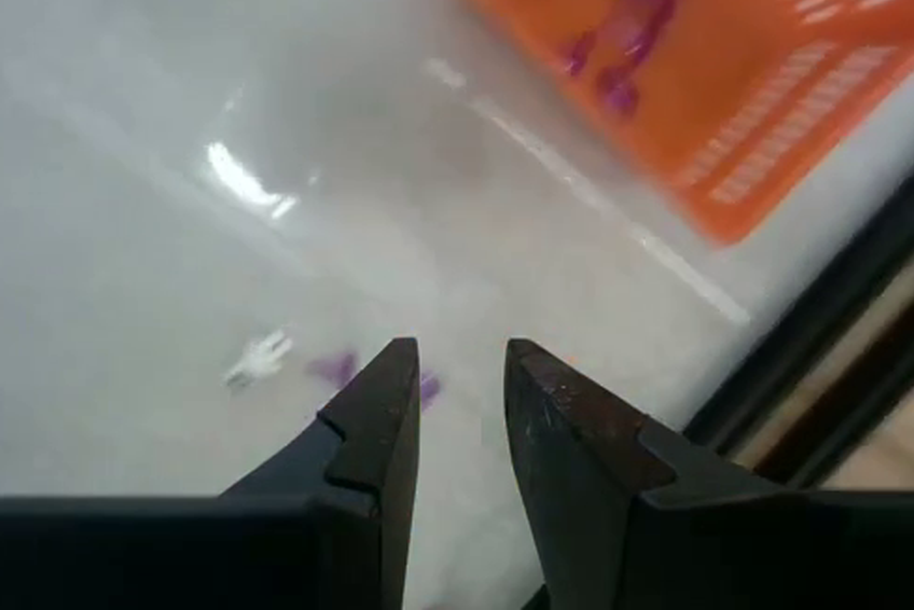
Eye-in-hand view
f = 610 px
I need to move sideways to line up with the orange basket at (702,51), and the move is 10.9 cm right.
The axial distance from the jaws to the orange basket at (702,51) is 17.6 cm.
To line the gripper up with the orange basket at (702,51) in its own frame, it must move 5.3 cm up.
